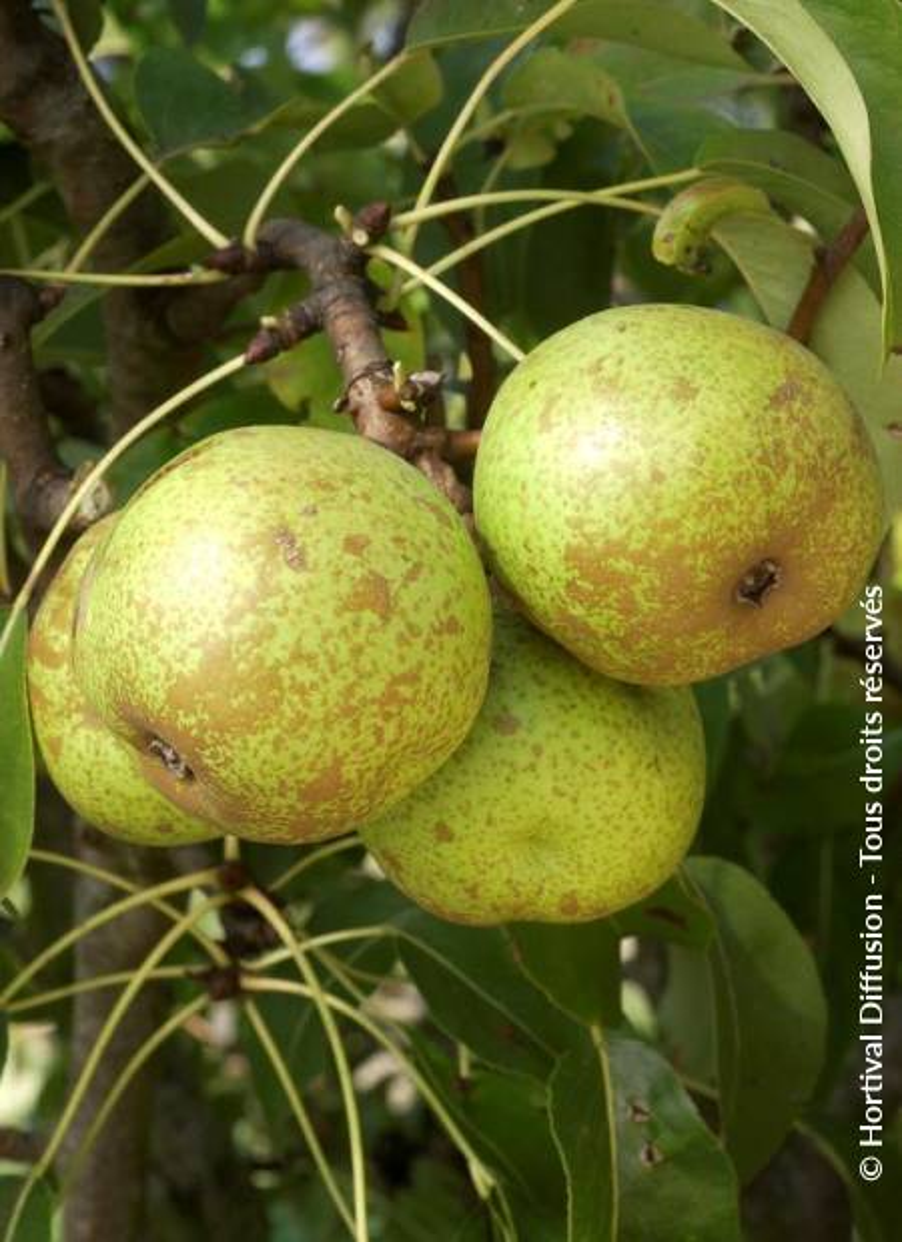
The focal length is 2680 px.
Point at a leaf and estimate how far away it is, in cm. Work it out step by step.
Position in the image: (758, 1014)
Edge pixels: (742, 870), (762, 1166)
Size in pixels = √((762 − 742)² + (1166 − 870)²) = 297 px
Real size ≈ 6.4 cm
Distance from the camera = focal length × real size ÷ size in pixels = 2680 × 6.4 ÷ 297 = 57.8 cm
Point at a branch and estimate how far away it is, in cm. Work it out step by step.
Position in the image: (355, 341)
Edge pixels: (271, 221), (468, 509)
Size in pixels = √((468 − 271)² + (509 − 221)²) = 349 px
Real size ≈ 6.2 cm
Distance from the camera = focal length × real size ÷ size in pixels = 2680 × 6.2 ÷ 349 = 47.6 cm
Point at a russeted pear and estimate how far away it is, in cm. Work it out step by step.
Position in the image: (287, 632)
Edge pixels: (247, 427), (327, 836)
Size in pixels = √((327 − 247)² + (836 − 427)²) = 417 px
Real size ≈ 6.5 cm
Distance from the camera = focal length × real size ÷ size in pixels = 2680 × 6.5 ÷ 417 = 41.8 cm
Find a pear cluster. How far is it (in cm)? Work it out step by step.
Position in the image: (403, 644)
Edge pixels: (49, 758), (878, 481)
Size in pixels = √((878 − 49)² + (758 − 481)²) = 874 px
Real size ≈ 14.1 cm
Distance from the camera = focal length × real size ÷ size in pixels = 2680 × 14.1 ÷ 874 = 43.2 cm
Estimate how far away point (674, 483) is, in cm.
42.6
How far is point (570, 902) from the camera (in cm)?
47.1
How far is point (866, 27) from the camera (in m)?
0.435
